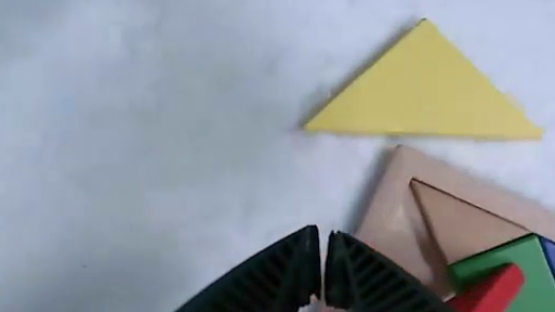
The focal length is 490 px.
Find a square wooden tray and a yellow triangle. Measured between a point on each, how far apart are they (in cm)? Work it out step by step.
Square wooden tray: at (392, 218), depth ≈ 18.7 cm
Yellow triangle: at (427, 93), depth ≈ 18.9 cm
Gap across the image ≈ 5.0 cm
Depth gap = 18.9 - 18.7 = 0.2 cm
Straight-line distance = √(gap across the image² + depth gap²) = √(5.0² + 0.2²) = 5.0 cm
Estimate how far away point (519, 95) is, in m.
0.20
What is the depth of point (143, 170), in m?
0.19
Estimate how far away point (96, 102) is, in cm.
19.1
